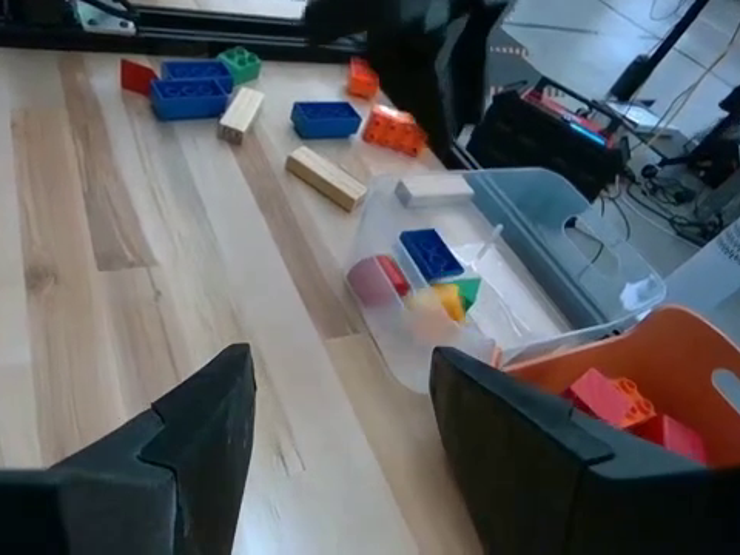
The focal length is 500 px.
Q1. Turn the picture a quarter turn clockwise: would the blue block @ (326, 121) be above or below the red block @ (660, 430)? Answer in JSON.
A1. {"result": "above"}

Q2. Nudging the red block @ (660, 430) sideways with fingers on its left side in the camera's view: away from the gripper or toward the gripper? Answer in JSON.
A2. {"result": "away from the gripper"}

